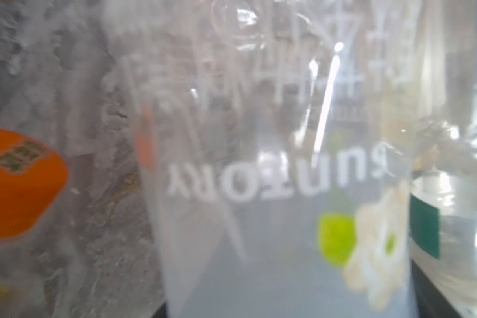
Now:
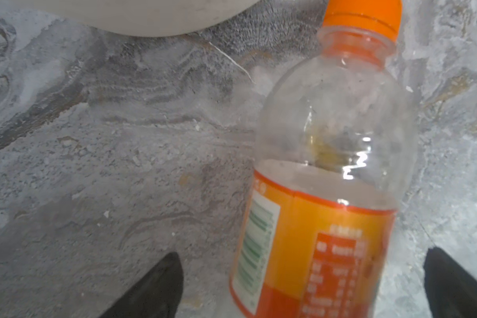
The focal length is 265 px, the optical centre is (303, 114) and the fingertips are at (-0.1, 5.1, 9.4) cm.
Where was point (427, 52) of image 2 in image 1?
[95, 146]
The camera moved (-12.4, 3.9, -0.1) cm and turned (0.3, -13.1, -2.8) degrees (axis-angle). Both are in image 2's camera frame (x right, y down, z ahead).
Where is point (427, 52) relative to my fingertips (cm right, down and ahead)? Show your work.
Match in image 1: (95, 146)
Lens distortion: small
With the camera's turn undone = (95, 146) rotated by (-0.3, 13.1, 2.8) degrees = (178, 136)
Parallax in x = 178 - 427 = -249 px
Pixels from centre = 178 - 303 = -125 px
Depth = (focal length × move right - pixels from centre × move ahead) / parallax = (265 × (-12.4) - (-125) × (-0.1)) / (-249) = (-3286 - 12.5) / (-249) = -3298.5 / (-249) = 13.2 cm
Right of the camera ≈ 6.3 cm
Down from the camera ≈ -2.9 cm
Offset = (right, down, depth) - fingertips = (6.3, -2.9, 13.2) - (-0.1, 5.1, 9.4) = (6.4, -8.0, 3.8) cm
Would closing now pinch that exact spot? no
